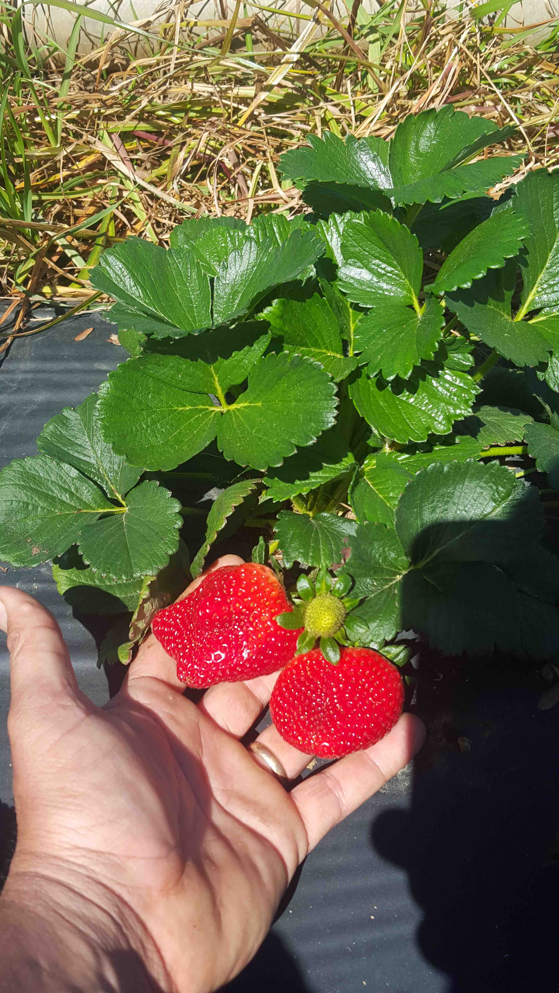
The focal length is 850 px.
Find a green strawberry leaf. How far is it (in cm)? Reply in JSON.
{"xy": [197, 420], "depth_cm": 37.2}
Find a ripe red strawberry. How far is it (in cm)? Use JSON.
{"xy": [227, 628], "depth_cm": 36.9}
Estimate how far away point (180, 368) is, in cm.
36.9
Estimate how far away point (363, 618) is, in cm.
35.9
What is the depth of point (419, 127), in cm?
37.7
